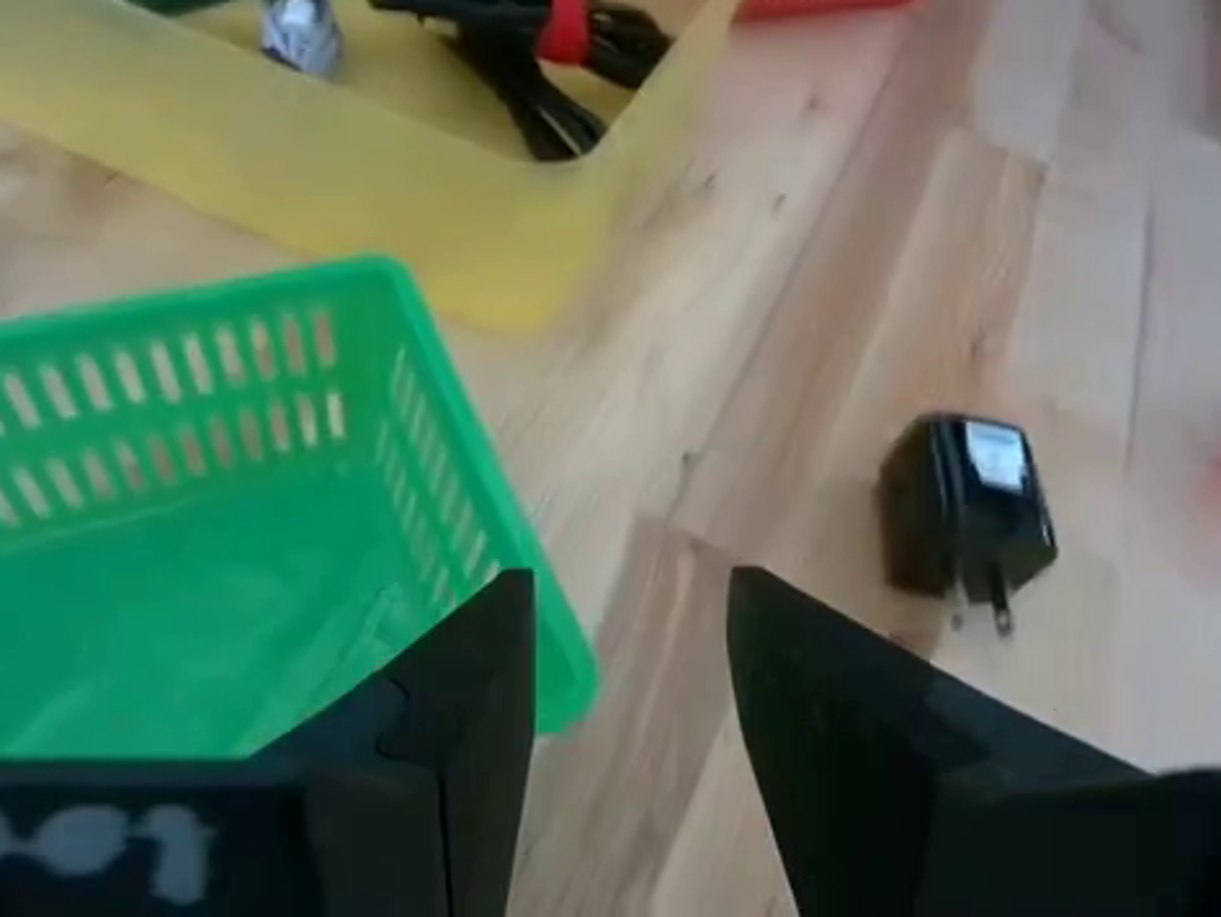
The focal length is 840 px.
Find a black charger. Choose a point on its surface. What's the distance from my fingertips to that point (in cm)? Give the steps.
Where the fingertips would meet: pixel (642, 608), depth ≈ 11.0 cm
Black charger: pixel (967, 534), depth ≈ 19.9 cm
Ahead = object depth - fingertip depth = 19.9 - 11.0 = 8.9 cm
Right of the fingertips ≈ 8.6 cm
Down from the fingertips ≈ -0.2 cm
Distance = √(ahead² + right² + down²) = √(8.9² + 8.6² + (-0.2)²) = 12.4 cm
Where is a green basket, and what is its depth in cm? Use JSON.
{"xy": [114, 516], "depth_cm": 19.9}
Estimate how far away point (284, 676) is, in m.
0.18
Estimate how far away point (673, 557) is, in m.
0.22
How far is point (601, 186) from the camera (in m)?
0.23
